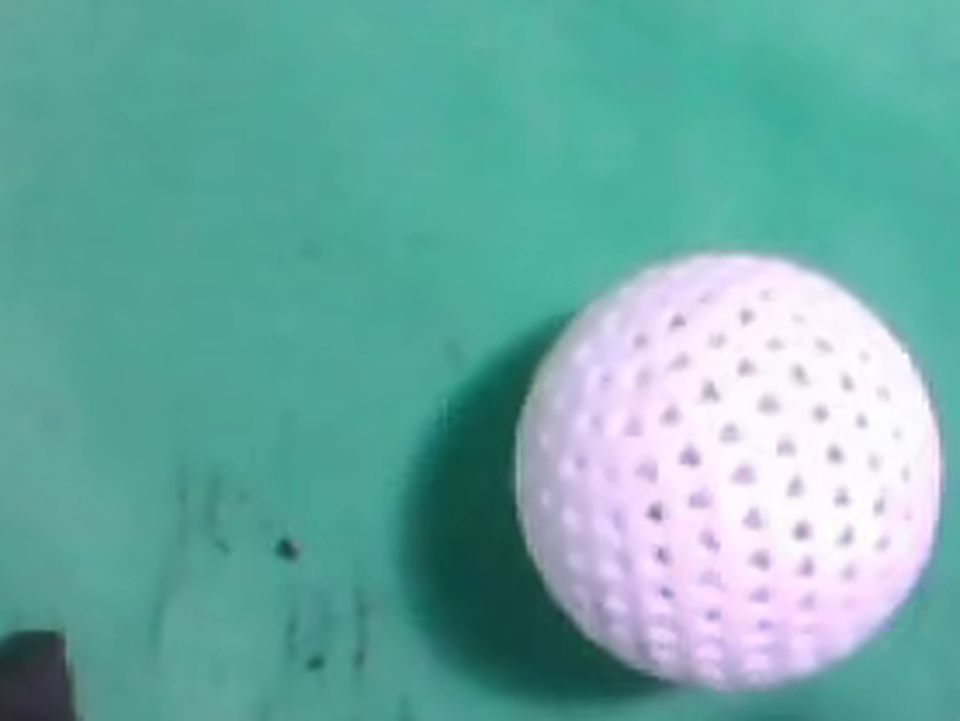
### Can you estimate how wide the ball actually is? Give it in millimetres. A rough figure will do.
Approximately 38 millimeters

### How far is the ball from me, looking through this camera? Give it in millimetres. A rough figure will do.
Approximately 145 millimeters

